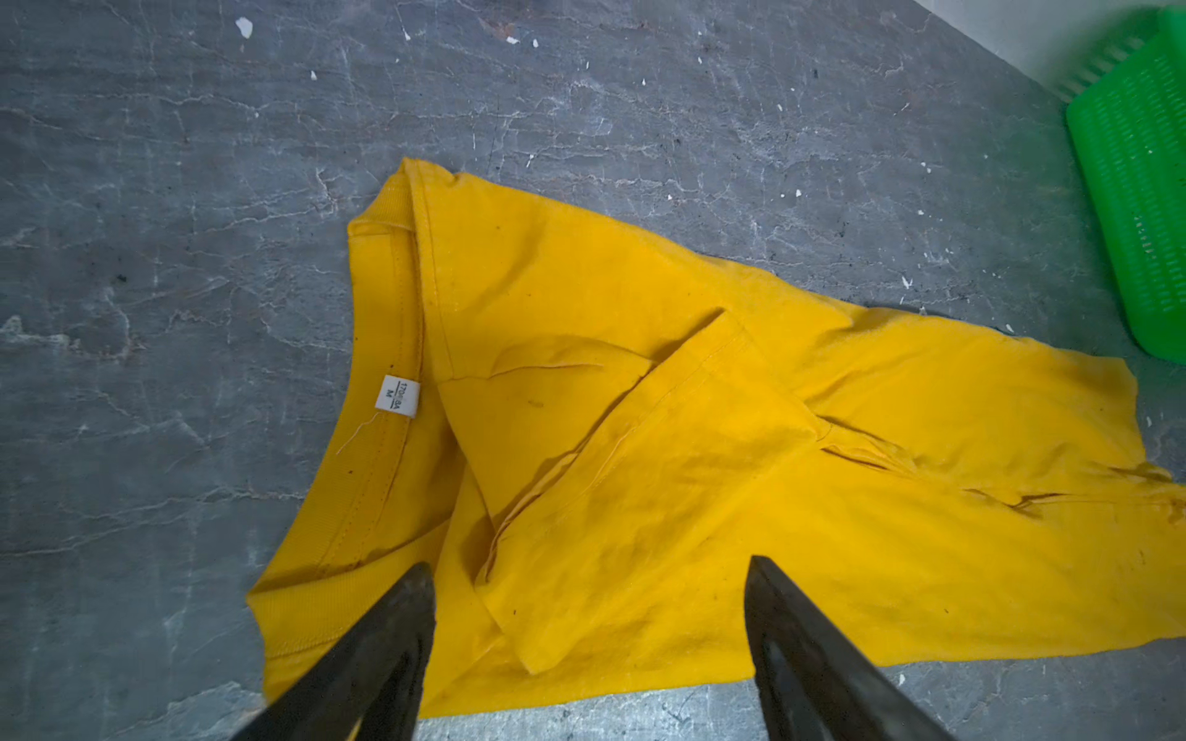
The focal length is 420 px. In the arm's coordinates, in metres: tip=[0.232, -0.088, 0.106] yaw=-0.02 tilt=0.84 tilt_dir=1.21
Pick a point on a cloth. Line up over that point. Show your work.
Cloth: pixel (673, 415)
Going straight down, the gripper lands at: (520, 546)
Offset right in the picture ≈ 0.076 m
Offset up in the picture ≈ 0.057 m
Picture right, in the arm's axes = (cos(yaw), sin(yaw)) = (cos(-0.02), sin(-0.02)) = (1.000, -0.020)
Picture up, in the arm's axes = (-sin(yaw), cos(yaw)) = (0.020, 1.000)
Move = offset right * picture right + offset up * picture up = 0.076 * (1.000, -0.020) + 0.057 * (0.020, 1.000) = (0.077, 0.055) m
Goal = tip + move = (0.232, -0.088) + (0.077, 0.055) = (0.309, -0.033) m
Length of the move = sqrt(0.077^2 + 0.055^2) = 0.095 m
Lined up to begin with (within 0.02 m)? 0.095 >= 0.02, so no
